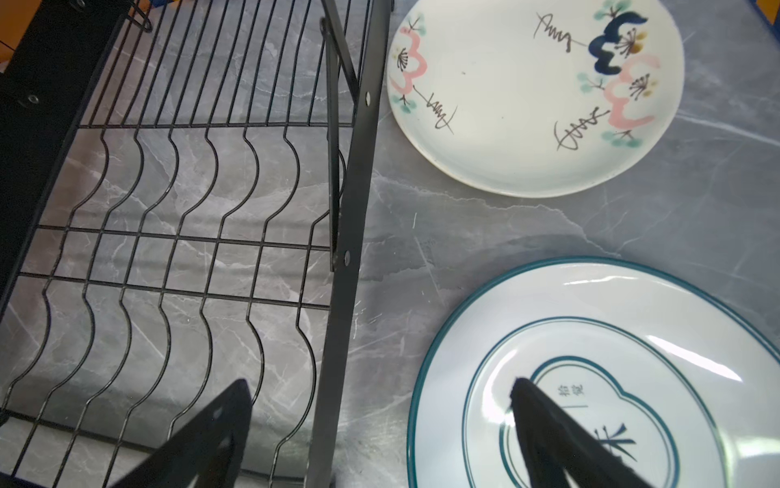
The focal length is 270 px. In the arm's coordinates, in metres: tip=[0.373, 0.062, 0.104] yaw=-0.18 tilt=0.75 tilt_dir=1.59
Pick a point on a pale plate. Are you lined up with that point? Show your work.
Pale plate: pixel (654, 364)
Spot straight below the gripper: (403, 354)
Error right in the picture: about 0.149 m
Error up in the picture: about -0.003 m
Picture right, in the arm's axes = (cos(yaw), sin(yaw)) = (cos(-0.18), sin(-0.18)) = (0.984, -0.179)
Picture up, in the arm's axes = (-sin(yaw), cos(yaw)) = (0.179, 0.984)
Move = error right * picture right + error up * picture up = 0.149 * (0.984, -0.179) + (-0.003) * (0.179, 0.984) = (0.146, -0.030) m
Target = tip + move = (0.373, 0.062) + (0.146, -0.030) = (0.519, 0.032) m
Length of the move = sqrt(0.146^2 + (-0.030)^2) = 0.149 m
Lined up (within 0.02 m)? 0.149 >= 0.02, so no
